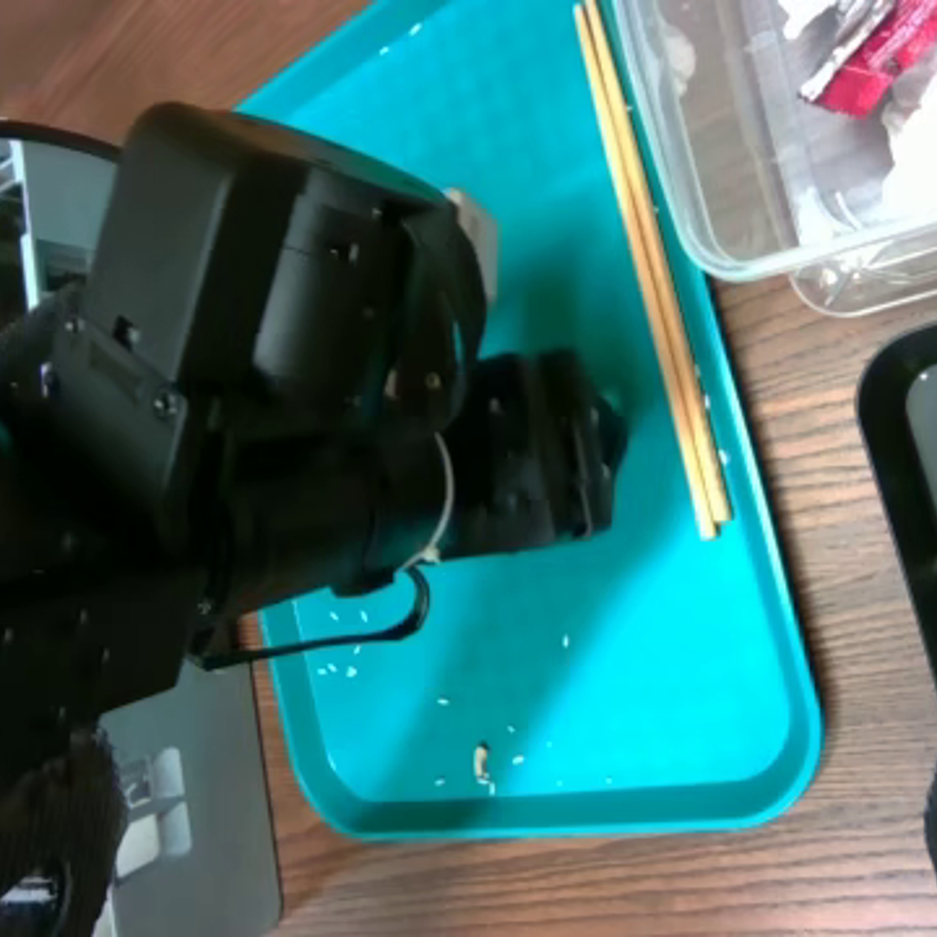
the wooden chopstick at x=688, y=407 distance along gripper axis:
262mm.
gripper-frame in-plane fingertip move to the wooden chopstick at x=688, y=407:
68mm to the right and 54mm down.
